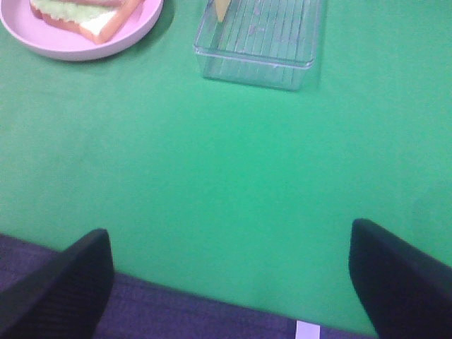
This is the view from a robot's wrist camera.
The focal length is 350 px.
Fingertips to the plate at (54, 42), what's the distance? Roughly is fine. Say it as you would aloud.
forty-three centimetres
